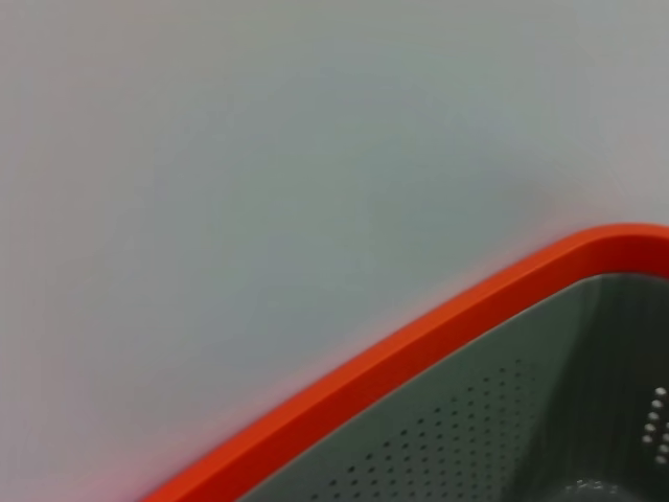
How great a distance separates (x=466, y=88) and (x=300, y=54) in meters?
0.071

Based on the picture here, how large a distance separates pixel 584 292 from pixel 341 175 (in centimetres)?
16.3

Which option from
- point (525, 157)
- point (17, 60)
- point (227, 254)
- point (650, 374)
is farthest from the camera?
point (650, 374)

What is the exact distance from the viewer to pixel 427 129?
0.756 feet

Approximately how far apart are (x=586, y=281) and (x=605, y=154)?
62 mm

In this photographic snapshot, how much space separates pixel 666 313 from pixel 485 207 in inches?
4.62

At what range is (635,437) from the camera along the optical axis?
370 mm

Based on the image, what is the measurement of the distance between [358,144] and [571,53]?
0.335 ft

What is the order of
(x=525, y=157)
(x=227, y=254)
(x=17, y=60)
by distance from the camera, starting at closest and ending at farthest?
(x=17, y=60) → (x=227, y=254) → (x=525, y=157)

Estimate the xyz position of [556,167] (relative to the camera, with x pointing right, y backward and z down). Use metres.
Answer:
(0.101, -0.284, -0.039)

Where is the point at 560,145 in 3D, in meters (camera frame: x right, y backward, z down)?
(0.101, -0.278, -0.047)

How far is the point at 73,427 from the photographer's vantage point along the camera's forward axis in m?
0.209

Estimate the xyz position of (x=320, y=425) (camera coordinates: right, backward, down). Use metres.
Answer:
(-0.003, -0.262, 0.070)

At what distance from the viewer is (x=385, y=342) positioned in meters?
0.272

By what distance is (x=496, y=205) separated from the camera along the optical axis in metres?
0.273

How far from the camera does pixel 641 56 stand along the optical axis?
0.281m

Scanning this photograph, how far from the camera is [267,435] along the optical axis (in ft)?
0.811

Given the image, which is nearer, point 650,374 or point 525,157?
point 525,157

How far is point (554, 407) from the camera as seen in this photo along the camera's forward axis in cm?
36.3

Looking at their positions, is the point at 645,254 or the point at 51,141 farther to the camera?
the point at 645,254

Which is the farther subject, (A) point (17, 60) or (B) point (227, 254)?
(B) point (227, 254)

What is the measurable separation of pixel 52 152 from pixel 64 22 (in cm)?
3.3

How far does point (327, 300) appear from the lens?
243mm
